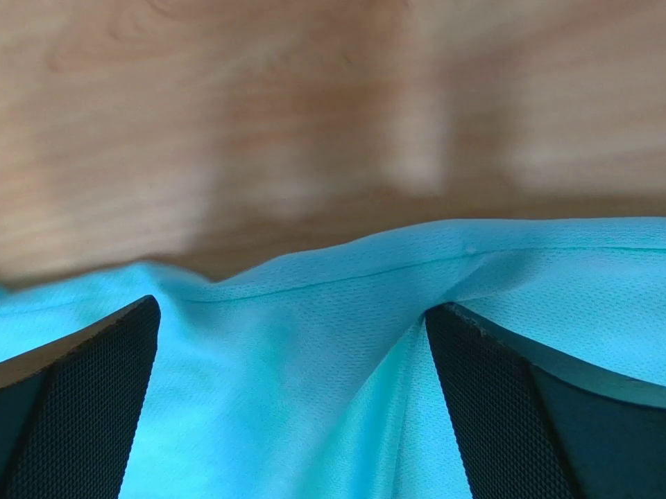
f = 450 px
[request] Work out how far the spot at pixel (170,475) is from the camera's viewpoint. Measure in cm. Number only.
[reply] 18.7
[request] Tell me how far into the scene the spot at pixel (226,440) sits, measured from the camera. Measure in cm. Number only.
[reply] 17.5
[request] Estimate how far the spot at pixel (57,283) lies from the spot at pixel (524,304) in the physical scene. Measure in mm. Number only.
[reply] 167
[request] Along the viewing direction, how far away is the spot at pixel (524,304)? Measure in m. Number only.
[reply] 0.145
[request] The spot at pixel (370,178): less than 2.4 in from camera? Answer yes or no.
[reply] No
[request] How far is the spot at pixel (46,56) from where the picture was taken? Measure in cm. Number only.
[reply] 13.4
